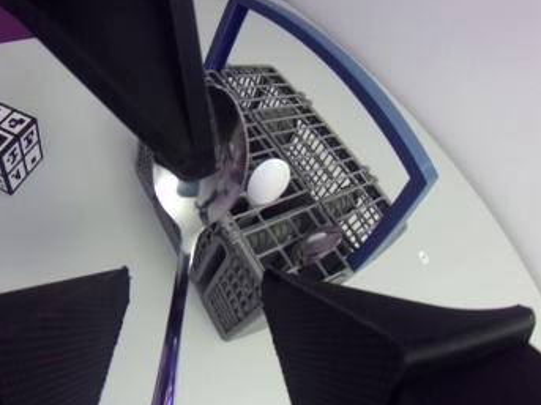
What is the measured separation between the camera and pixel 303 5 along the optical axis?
32.07 inches

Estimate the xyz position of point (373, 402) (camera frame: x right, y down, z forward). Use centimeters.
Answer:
(2.1, 3.7, 5.7)

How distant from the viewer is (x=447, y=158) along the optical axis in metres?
0.640

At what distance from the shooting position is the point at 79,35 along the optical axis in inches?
3.17

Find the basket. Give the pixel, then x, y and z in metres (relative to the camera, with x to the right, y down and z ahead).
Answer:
(302, 188), at (0.024, -0.010, 0.268)

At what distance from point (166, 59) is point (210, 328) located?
0.261 meters

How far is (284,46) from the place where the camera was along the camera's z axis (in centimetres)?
66.2

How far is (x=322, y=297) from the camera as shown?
0.081 m

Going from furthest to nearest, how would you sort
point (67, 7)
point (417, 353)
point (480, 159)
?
point (480, 159), point (67, 7), point (417, 353)

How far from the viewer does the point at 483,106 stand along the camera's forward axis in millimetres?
570

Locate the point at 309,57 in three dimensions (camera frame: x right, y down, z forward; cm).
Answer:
(8.6, -28.4, 67.0)

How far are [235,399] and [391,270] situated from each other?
245 mm

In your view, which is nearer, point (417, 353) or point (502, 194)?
point (417, 353)

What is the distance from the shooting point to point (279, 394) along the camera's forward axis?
0.946 ft

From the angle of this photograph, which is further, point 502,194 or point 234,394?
point 502,194

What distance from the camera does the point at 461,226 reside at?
534 millimetres

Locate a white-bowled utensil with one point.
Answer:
[265,177]

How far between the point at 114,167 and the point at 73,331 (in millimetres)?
316

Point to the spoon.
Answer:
(177, 281)

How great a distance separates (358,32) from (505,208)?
0.485 m
